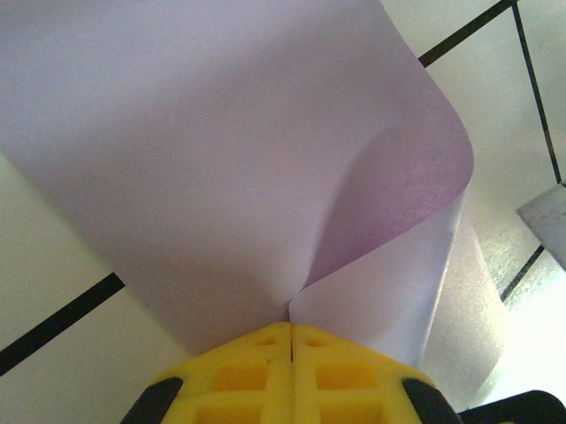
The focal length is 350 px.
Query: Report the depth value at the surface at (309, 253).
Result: 9.5 centimetres
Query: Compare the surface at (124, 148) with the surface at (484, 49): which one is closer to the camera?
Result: the surface at (124, 148)
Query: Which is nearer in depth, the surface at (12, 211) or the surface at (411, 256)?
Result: the surface at (12, 211)
